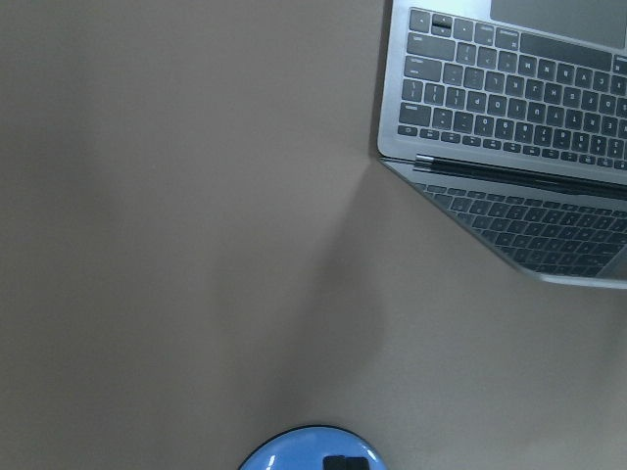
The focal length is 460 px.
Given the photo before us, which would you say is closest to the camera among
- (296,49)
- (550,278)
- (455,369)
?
(550,278)

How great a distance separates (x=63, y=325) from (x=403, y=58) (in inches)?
12.85

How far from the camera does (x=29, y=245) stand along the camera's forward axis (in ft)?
1.05

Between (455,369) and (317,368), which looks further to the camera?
(455,369)

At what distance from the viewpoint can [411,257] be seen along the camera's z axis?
0.38 metres

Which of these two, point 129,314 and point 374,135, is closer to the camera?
point 129,314

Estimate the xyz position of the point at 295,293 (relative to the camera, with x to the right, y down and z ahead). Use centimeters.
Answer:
(-1.5, 4.4, 36.0)

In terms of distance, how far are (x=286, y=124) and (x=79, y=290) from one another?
19.5 centimetres

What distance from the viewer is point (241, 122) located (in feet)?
1.14

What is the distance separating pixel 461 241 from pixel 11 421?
37.0 centimetres

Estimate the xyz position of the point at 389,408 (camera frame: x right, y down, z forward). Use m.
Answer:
(0.063, 0.143, 0.381)

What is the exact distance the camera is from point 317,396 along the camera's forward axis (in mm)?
368

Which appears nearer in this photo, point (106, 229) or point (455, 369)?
point (106, 229)

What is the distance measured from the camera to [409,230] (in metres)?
0.38

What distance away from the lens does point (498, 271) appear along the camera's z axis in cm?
39.8

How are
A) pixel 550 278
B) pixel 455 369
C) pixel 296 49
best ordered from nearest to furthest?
pixel 550 278 → pixel 296 49 → pixel 455 369

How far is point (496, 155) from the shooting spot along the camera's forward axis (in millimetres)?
383

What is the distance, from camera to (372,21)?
36.4 centimetres

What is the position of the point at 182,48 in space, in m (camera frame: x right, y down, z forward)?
(-0.097, -0.139, 0.335)

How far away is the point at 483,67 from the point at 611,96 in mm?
129

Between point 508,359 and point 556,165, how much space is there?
17.5 cm

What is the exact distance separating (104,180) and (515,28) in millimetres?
352

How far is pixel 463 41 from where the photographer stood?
37.4 cm
